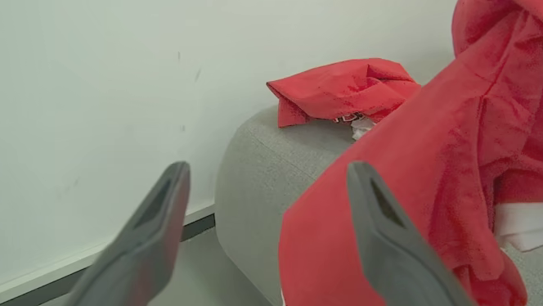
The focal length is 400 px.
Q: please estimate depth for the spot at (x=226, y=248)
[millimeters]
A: Approx. 613 mm
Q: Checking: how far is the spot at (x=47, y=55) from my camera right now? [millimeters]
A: Approx. 485 mm
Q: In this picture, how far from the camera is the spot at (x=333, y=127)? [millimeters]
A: Approx. 538 mm
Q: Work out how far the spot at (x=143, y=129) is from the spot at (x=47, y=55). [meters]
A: Approx. 0.18 m
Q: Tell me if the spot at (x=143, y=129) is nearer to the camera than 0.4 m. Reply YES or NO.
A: NO
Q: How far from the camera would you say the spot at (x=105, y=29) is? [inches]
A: Approx. 20 in
